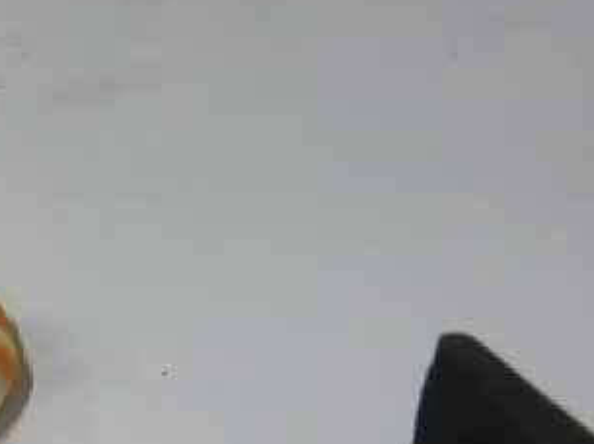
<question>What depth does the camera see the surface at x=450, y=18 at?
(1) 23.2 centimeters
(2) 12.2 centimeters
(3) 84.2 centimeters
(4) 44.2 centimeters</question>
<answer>(4)</answer>
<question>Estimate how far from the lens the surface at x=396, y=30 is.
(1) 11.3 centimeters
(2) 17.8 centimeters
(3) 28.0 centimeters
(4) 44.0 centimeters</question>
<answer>(4)</answer>
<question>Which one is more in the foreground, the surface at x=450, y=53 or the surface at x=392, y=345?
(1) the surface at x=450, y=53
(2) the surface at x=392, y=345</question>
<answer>(2)</answer>
